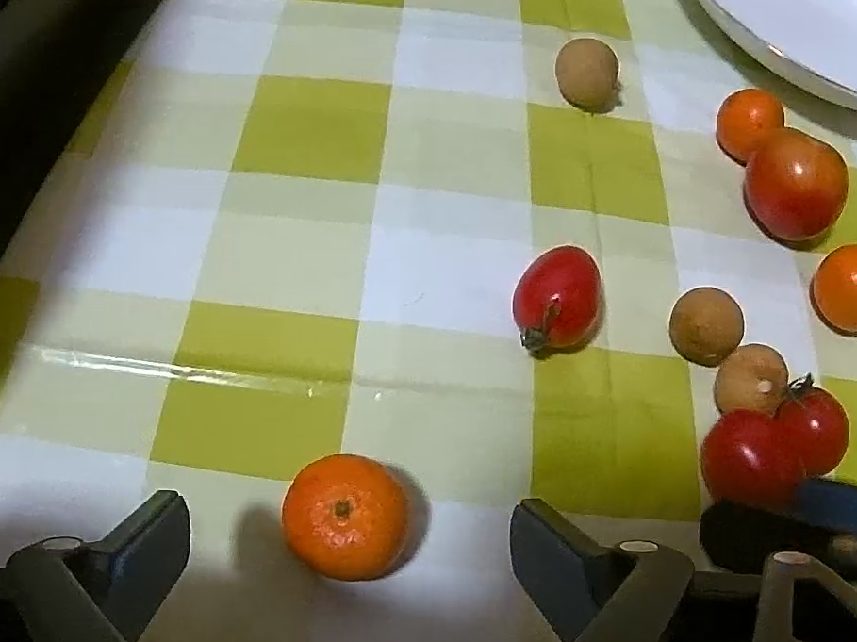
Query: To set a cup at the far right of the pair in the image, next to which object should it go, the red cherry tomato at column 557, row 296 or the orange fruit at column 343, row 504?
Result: the red cherry tomato
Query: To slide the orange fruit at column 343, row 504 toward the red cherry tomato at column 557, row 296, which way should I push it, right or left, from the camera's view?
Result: right
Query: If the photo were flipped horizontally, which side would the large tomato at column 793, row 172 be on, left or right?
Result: left
